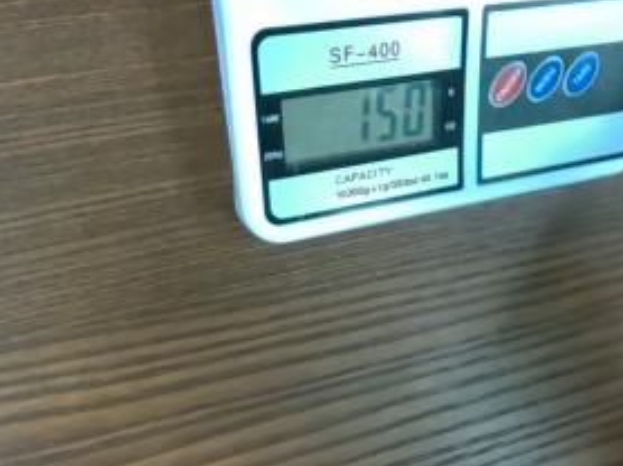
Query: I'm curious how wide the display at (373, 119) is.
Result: Roughly 18 millimetres.
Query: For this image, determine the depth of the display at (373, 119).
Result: Roughly 214 millimetres.
